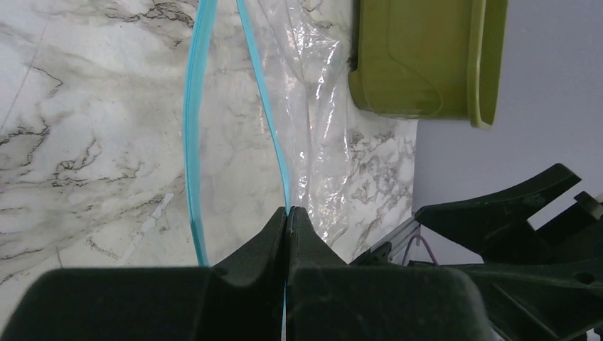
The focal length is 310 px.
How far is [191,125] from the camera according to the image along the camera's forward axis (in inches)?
9.61

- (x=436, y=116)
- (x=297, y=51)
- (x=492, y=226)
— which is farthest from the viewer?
(x=436, y=116)

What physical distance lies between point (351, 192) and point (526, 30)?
0.519m

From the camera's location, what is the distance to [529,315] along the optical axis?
0.624 feet

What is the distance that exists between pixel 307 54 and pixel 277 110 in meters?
0.085

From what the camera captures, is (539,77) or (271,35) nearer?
(271,35)

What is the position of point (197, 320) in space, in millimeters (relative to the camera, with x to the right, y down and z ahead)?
(-11, 15, 31)

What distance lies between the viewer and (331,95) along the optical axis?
409 mm

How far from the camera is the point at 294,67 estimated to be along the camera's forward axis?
34.2 centimetres

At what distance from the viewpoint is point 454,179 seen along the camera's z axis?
2.453 ft

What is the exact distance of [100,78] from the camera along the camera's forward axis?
18.9 centimetres

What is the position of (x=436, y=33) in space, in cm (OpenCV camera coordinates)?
(15.2, -16.1, 35.0)

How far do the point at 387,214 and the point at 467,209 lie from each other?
0.384m

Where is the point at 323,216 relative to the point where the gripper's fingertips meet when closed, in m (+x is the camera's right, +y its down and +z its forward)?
(0.034, 0.039, 0.277)

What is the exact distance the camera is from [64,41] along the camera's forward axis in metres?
0.173

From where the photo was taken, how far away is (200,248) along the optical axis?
26.3 centimetres

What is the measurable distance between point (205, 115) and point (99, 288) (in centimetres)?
23.7

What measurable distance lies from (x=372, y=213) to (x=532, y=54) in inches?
18.58

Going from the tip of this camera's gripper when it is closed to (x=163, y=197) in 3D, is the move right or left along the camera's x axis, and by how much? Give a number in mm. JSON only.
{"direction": "left", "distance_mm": 99}

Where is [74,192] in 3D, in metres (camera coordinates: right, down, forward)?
(-0.139, 0.011, 0.184)

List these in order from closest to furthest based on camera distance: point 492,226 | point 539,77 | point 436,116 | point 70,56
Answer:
point 70,56
point 492,226
point 436,116
point 539,77

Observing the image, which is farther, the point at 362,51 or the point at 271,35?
the point at 362,51

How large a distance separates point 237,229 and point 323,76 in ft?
0.719

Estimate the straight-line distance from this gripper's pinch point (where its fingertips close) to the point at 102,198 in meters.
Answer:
0.132

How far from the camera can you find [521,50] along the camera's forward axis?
635 mm

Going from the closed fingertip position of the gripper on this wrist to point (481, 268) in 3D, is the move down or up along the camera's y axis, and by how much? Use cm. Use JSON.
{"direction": "down", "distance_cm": 4.2}

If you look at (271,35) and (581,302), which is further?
(271,35)
